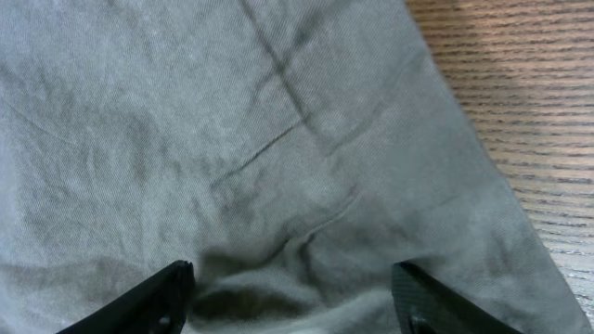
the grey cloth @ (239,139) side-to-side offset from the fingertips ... left: 18 mm
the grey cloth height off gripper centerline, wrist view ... up: 37 mm
